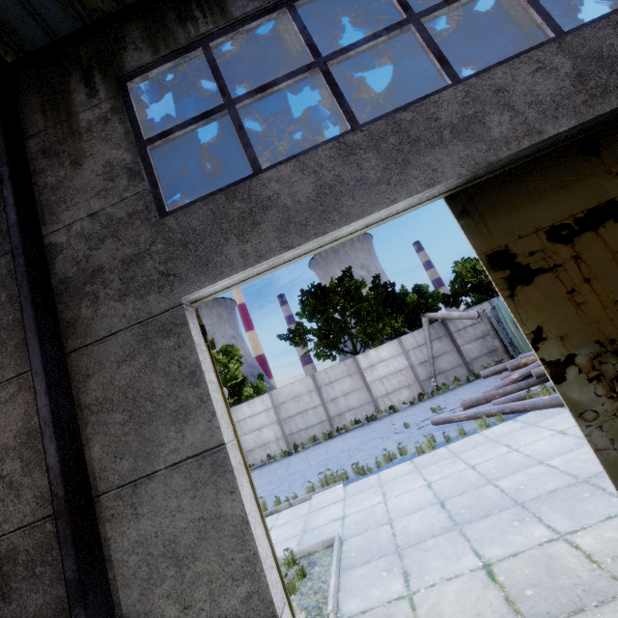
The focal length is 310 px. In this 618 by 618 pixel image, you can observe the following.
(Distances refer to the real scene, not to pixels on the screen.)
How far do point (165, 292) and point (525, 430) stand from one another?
854 cm

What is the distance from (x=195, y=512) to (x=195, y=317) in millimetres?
1699

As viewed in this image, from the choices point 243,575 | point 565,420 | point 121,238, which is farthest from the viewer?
point 565,420

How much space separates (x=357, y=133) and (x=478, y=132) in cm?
112

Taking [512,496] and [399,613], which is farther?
[512,496]

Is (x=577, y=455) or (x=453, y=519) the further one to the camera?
(x=577, y=455)

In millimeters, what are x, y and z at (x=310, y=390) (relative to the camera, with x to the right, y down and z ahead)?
(89, 5034, 19062)

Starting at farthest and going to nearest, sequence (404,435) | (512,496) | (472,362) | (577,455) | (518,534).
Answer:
(472,362)
(404,435)
(577,455)
(512,496)
(518,534)

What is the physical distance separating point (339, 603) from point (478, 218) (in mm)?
5202

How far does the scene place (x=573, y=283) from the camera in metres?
2.72

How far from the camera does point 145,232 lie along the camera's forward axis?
3176mm

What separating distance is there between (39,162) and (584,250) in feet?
18.9

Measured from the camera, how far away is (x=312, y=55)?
3438mm

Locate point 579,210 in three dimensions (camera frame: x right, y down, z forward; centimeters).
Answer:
(249, -90, 284)

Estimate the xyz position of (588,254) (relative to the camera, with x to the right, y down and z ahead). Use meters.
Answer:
(2.49, -0.49, 2.75)

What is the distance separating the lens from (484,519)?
15.5ft

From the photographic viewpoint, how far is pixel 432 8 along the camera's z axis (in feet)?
11.0

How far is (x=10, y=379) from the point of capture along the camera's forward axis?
3029 millimetres

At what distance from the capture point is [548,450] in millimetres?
6020

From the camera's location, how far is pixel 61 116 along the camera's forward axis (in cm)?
367

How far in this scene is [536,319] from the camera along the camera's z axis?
2699 mm

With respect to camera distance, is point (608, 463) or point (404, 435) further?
point (404, 435)

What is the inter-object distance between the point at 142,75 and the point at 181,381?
12.1ft
